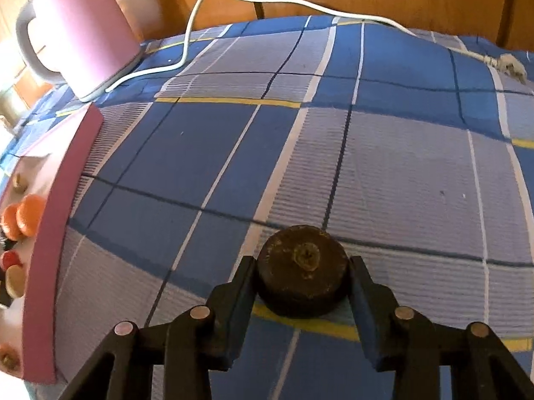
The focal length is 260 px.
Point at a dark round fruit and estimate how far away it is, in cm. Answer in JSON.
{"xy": [301, 263], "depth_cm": 10.5}
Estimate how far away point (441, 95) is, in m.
0.196
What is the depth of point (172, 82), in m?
0.259
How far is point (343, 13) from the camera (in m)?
0.279
